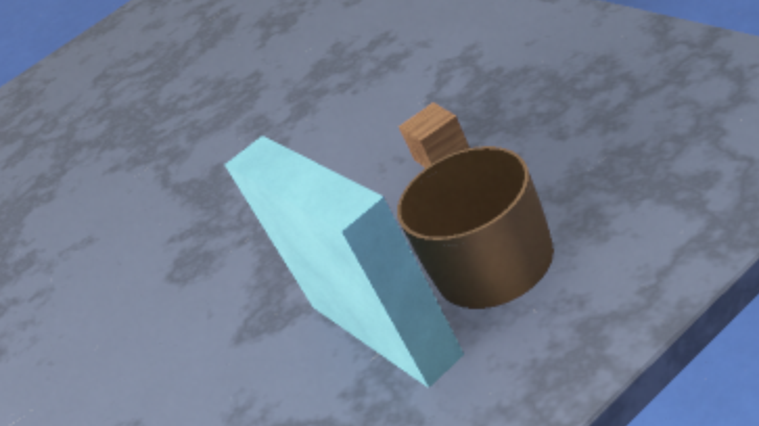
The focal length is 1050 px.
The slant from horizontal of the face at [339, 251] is 90°.
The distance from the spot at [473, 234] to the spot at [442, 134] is 187 millimetres.
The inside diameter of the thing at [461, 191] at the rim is 88 millimetres.
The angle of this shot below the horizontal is 35°.
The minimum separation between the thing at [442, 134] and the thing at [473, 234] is 85 millimetres.
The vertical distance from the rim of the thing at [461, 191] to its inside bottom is 65 millimetres.
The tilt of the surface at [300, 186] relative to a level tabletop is 0°.
